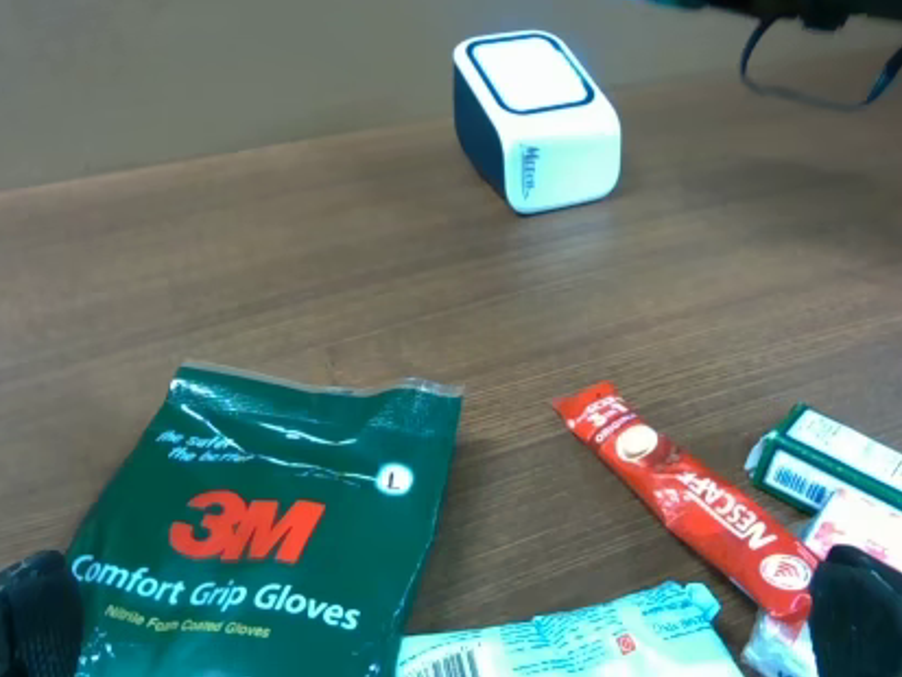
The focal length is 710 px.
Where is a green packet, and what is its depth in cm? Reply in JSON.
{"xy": [252, 544], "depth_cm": 25.7}
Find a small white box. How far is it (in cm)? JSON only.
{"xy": [531, 110], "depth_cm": 46.7}
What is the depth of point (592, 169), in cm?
48.1
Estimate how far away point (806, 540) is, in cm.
24.7
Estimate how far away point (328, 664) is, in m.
0.216
